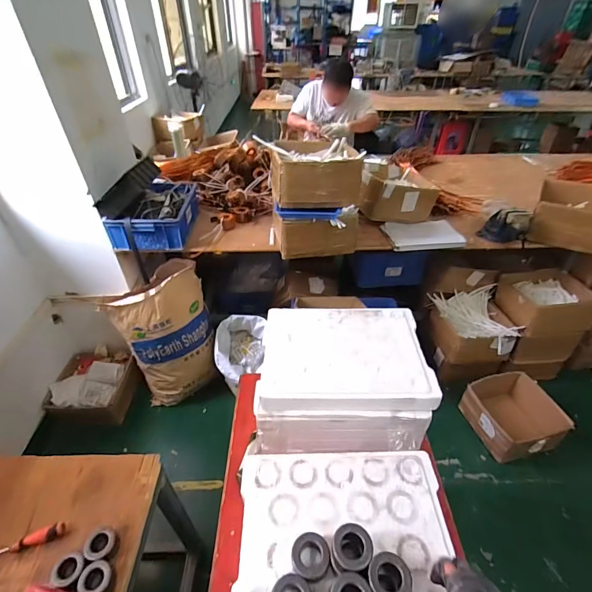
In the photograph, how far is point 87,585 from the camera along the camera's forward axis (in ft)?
2.22

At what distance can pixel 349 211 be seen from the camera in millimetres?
1306

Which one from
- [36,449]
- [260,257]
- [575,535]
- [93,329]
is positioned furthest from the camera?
[260,257]

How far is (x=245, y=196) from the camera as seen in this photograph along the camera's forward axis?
1621 mm

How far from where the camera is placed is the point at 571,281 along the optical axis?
5.496ft

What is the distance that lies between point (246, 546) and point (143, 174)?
131.2 cm

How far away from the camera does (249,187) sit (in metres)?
1.65

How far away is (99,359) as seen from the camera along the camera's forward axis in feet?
5.82

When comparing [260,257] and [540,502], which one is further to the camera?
[260,257]

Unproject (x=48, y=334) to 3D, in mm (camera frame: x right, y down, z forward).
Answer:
(-1138, 176, 1583)

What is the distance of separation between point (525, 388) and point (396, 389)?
4.098ft

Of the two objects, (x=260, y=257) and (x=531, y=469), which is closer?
(x=531, y=469)

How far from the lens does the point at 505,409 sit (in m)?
1.62

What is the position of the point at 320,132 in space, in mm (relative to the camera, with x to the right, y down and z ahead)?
(165, -1087, 2287)

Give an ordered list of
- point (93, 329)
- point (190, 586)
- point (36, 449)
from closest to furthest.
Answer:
1. point (190, 586)
2. point (36, 449)
3. point (93, 329)

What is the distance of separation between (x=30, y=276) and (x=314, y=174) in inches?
51.33

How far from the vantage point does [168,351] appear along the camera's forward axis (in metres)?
1.53

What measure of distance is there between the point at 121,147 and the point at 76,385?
1098 millimetres

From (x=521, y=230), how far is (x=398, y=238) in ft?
1.53

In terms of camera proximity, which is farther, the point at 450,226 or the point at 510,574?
the point at 450,226

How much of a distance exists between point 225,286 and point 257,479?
1928 mm

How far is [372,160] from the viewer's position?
2.23 m

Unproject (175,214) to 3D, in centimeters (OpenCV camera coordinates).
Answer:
(-47.6, -32.3, 135.6)
